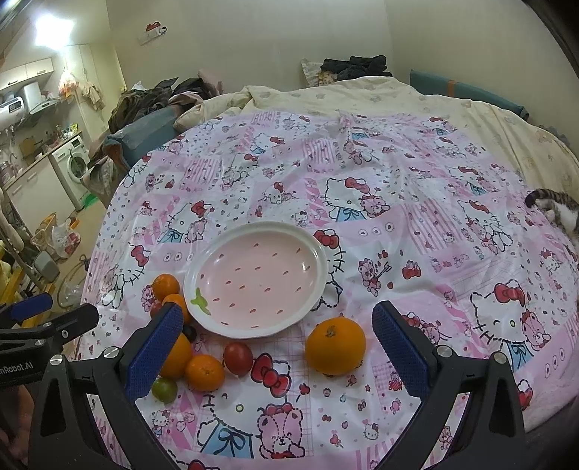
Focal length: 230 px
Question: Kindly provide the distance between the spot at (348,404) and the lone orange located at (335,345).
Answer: 2.5 in

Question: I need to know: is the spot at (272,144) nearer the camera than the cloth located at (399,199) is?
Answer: no

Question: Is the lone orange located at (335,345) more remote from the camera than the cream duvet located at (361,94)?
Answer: no

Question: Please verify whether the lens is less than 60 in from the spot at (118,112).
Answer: yes

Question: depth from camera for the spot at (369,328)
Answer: 9.3 in

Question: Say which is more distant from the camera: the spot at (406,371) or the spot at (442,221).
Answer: the spot at (442,221)

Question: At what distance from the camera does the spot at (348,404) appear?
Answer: 6.7 in

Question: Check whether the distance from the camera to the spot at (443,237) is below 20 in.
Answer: yes

